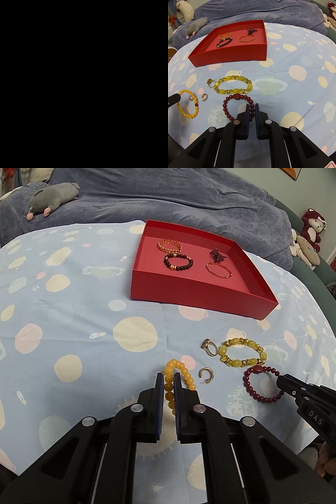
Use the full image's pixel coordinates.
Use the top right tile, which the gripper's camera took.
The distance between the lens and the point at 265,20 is 63.0 centimetres.
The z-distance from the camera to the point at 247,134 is 6.4 centimetres.
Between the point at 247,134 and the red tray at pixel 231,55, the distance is 17.6 centimetres.
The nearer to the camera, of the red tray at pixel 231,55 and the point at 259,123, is the point at 259,123.
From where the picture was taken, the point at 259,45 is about 15.6 centimetres away.
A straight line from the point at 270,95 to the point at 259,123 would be 7.7 centimetres long.
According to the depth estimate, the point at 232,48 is 16.6 centimetres from the camera.
